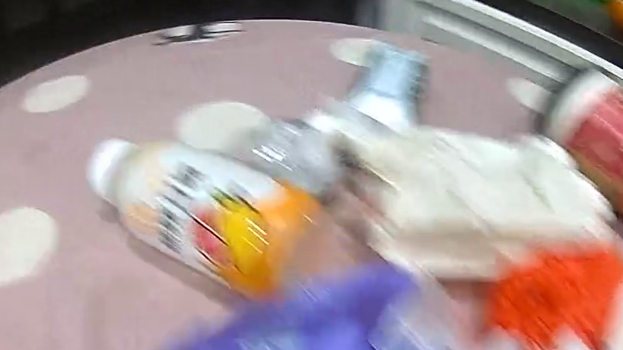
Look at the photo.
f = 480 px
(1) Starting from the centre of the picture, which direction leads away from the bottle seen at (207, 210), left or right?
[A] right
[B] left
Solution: A
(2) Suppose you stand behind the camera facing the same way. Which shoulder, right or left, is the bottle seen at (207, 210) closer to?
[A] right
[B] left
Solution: B
